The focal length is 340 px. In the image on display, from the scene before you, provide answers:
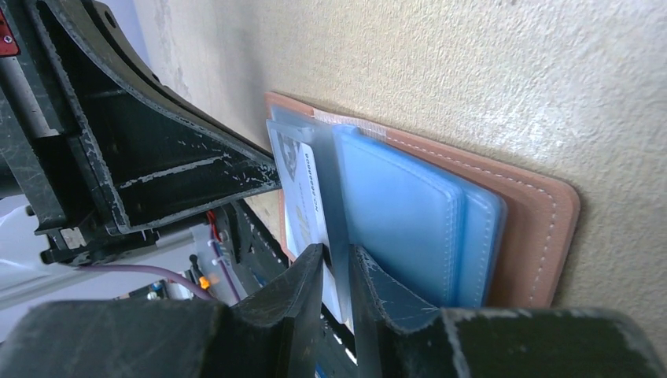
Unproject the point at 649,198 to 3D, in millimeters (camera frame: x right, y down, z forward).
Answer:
(56, 1, 61)

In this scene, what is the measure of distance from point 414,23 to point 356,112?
1.58 inches

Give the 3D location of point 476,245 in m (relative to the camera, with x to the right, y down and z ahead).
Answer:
(0.036, 0.013, 0.089)

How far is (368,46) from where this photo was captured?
0.110 meters

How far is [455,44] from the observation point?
84 mm

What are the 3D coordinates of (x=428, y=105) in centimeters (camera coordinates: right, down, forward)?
(2.5, -2.5, 9.7)

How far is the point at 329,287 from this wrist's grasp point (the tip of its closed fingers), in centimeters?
2.1

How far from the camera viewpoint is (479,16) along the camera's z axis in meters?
0.077

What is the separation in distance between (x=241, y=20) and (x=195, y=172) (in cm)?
9.0

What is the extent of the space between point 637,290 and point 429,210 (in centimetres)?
4.8

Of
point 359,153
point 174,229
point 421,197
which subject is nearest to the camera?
point 421,197

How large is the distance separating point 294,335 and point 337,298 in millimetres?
109

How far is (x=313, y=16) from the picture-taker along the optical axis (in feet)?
0.428

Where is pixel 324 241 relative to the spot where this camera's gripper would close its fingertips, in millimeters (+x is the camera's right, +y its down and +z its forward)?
(-5, -5, 2)

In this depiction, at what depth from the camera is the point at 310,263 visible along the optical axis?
0.368 feet

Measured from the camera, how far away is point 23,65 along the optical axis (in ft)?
0.394

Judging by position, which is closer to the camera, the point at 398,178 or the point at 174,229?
the point at 398,178

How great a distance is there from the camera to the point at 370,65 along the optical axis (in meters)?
0.113

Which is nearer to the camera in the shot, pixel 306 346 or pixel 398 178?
pixel 306 346

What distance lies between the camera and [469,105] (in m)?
0.086

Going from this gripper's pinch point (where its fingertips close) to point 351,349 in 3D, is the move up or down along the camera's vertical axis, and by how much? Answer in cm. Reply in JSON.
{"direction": "down", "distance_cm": 6.4}

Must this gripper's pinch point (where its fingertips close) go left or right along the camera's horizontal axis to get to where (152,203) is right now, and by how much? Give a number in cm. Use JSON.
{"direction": "left", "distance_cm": 9.1}

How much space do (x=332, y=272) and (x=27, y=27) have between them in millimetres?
146

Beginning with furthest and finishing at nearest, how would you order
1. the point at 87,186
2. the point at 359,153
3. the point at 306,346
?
1. the point at 87,186
2. the point at 359,153
3. the point at 306,346

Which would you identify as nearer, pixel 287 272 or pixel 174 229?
pixel 287 272

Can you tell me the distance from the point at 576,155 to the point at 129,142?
0.560 feet

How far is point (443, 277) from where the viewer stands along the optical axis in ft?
0.329
